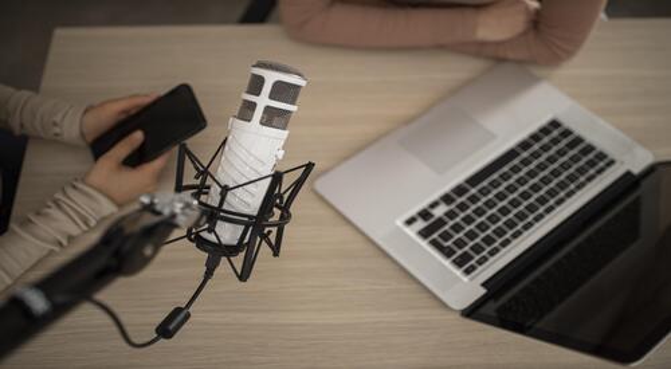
narrower than 9.4 centimetres, the black smartphone located at 156,126? True or false?
=> True
Which is bigger, really: the black smartphone located at 156,126 or the laptop keyboard?
=> The laptop keyboard
What's the actual width across the microphone in cm? Spell it out.
=> Six centimetres
Looking at this photo, what's the depth of the microphone in cm? Spell it out.
=> One hundred sixteen centimetres
Using depth, how far is the laptop keyboard located at 509,196 from the black smartphone located at 156,126 in cm? Spell it out.
=> Forty-seven centimetres
